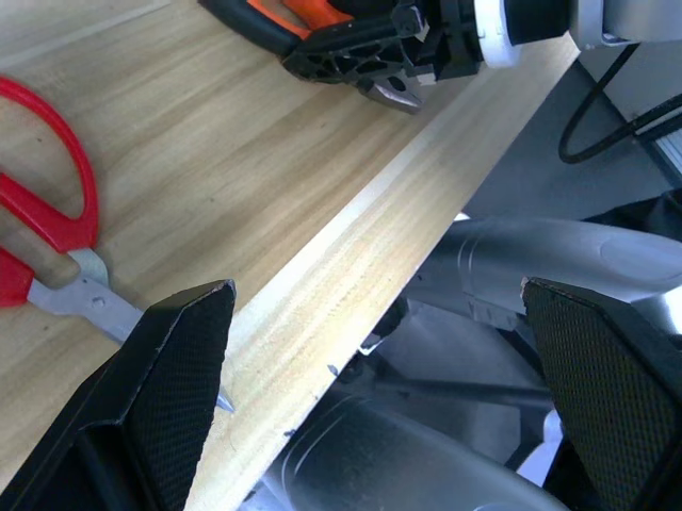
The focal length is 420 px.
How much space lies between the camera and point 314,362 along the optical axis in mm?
200

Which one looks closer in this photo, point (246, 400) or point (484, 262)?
point (246, 400)

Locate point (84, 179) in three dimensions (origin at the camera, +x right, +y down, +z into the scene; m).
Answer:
(-0.103, -0.032, 0.169)

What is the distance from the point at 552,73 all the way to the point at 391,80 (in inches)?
8.31

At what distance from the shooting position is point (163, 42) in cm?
21.0

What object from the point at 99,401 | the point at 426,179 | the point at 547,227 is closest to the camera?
the point at 99,401

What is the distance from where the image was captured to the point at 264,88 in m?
0.230

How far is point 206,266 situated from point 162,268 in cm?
1.8

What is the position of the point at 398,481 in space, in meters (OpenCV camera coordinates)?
(0.033, 0.126, 0.235)

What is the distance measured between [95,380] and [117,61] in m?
0.187

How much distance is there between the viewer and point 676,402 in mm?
57

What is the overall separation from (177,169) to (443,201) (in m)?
0.160

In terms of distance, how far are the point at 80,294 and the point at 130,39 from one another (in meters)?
0.128

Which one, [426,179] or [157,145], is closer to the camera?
[157,145]

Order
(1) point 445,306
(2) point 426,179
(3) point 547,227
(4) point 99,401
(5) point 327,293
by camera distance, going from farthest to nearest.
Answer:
(1) point 445,306 > (3) point 547,227 > (2) point 426,179 > (5) point 327,293 > (4) point 99,401

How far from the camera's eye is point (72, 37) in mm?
191

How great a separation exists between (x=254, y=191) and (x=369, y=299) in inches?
3.21

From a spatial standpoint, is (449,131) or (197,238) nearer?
(197,238)

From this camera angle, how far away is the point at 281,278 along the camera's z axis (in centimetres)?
20.5

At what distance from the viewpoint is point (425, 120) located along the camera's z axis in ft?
0.922

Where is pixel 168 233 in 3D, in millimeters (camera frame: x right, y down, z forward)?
(-75, -11, 186)

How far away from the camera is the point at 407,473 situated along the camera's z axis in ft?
0.779

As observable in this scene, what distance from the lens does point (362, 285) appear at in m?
0.224
